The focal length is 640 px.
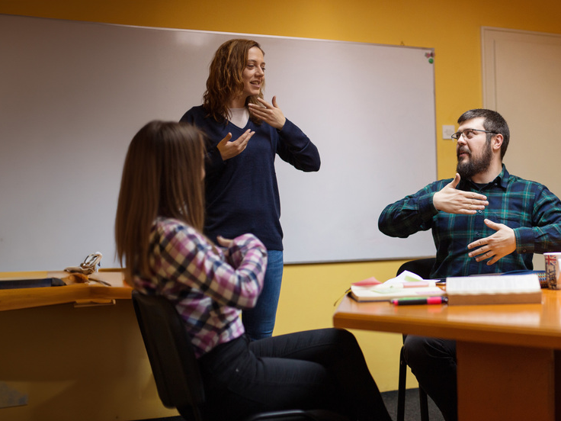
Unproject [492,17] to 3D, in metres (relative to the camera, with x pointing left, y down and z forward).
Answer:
(-1.23, -1.13, 3.96)

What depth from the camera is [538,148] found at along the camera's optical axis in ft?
13.3

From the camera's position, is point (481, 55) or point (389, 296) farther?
point (481, 55)

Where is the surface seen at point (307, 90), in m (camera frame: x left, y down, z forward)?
(-0.14, -0.63, 3.44)

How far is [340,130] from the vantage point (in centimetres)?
351

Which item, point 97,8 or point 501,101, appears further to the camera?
point 501,101

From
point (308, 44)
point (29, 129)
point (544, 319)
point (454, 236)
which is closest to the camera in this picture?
point (544, 319)

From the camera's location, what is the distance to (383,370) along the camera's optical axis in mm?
3623

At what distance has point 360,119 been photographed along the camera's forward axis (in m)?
3.57

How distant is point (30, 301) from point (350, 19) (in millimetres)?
2325

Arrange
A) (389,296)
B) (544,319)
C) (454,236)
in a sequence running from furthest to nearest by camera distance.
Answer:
(454,236)
(389,296)
(544,319)

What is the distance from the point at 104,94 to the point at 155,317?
1.92 m

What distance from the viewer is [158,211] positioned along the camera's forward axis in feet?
4.87

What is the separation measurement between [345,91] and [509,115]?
1.08 metres

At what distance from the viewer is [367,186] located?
358 centimetres

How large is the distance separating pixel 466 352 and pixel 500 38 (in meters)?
2.96

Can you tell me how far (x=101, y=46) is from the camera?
119 inches

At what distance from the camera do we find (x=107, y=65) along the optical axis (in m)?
3.02

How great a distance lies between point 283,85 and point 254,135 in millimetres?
1051

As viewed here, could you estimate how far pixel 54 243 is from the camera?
2.91 meters

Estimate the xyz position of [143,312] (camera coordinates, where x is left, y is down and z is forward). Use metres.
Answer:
(0.31, 0.23, 1.45)

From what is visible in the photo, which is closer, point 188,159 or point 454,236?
point 188,159

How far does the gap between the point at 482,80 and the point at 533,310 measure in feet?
8.85
